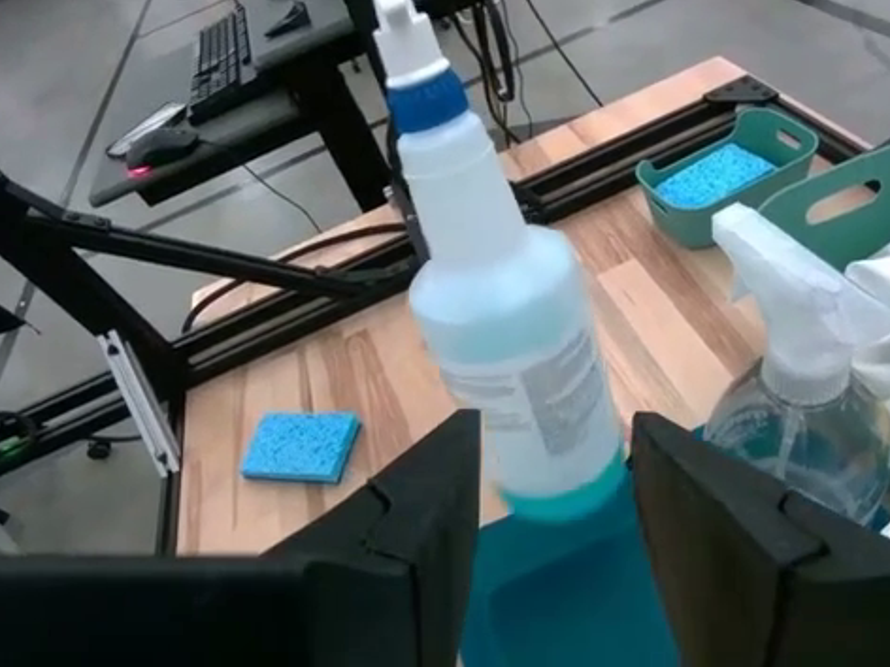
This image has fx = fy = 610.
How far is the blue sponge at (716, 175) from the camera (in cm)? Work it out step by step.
Physical size ≈ 10.1 cm
Endpoints: (670, 203), (753, 154)
Size in the image = √((753 − 670)² + (203 − 154)²) = 96 px
Distance = focal length × physical size ÷ size in the image = 610 × 10.1 ÷ 96 = 64.2 cm
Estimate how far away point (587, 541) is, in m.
0.435
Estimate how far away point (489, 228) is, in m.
0.261
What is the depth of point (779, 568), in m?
0.058
